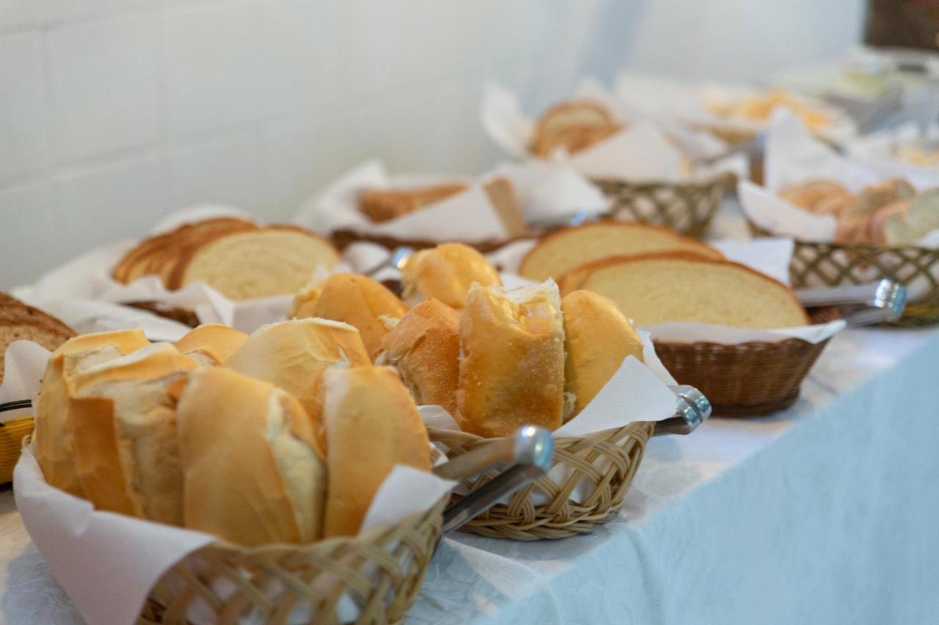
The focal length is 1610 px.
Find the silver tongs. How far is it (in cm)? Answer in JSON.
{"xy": [860, 301], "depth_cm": 142.1}
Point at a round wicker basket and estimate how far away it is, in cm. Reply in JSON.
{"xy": [560, 484], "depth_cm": 111.3}
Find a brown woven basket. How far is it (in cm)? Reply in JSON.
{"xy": [301, 577], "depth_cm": 96.2}
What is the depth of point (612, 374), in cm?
113.1
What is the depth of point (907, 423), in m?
1.528
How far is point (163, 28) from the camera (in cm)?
171.2
